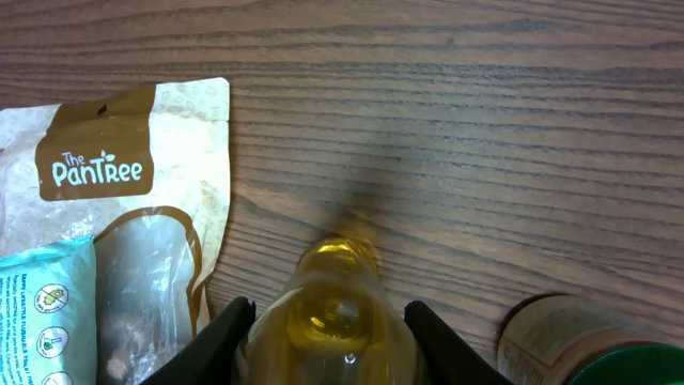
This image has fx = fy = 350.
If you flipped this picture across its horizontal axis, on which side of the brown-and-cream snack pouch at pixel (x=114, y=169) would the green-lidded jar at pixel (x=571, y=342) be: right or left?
right

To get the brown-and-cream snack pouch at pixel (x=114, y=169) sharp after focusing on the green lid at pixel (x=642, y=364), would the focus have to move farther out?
yes

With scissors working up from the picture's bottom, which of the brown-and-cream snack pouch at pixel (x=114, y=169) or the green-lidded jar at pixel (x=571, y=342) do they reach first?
the green-lidded jar

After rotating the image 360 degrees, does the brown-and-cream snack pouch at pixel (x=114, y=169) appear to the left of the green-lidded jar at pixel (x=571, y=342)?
yes

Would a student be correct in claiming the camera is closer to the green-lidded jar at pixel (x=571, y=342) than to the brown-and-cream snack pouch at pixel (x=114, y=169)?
yes

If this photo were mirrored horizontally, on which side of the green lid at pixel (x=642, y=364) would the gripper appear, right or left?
right

